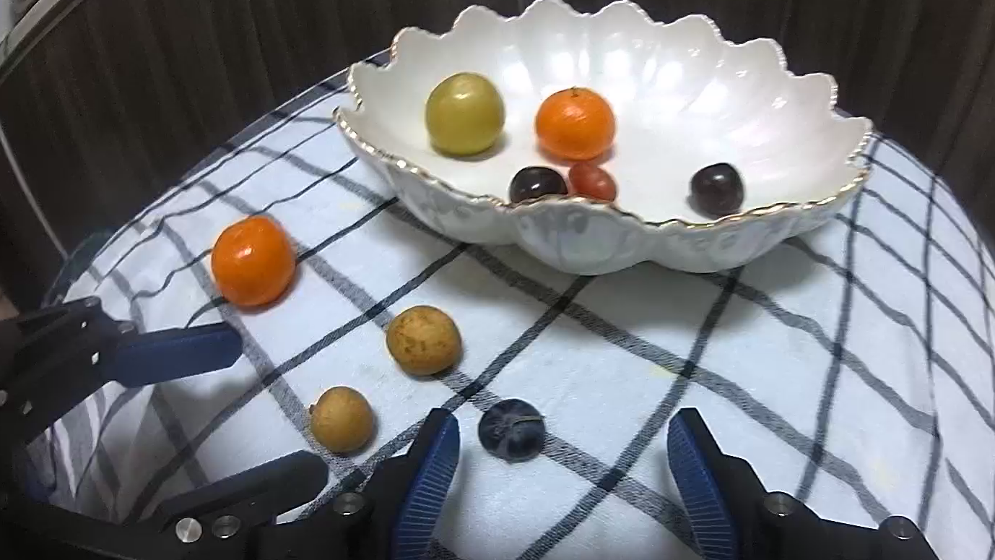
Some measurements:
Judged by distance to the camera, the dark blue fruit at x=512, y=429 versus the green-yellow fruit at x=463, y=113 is closer.
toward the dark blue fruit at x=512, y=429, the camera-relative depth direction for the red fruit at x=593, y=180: closer
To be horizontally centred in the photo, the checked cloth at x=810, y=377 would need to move left.
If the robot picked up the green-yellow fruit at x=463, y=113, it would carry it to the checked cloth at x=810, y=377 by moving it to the right in the frame.
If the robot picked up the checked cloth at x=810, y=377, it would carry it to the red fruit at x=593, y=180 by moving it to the left in the frame.
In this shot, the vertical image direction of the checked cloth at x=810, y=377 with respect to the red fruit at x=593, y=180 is down.
